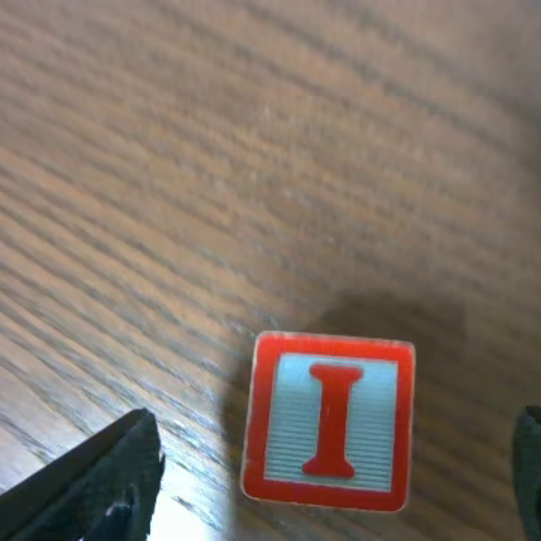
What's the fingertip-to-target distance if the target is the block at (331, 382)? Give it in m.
It's 0.014 meters.

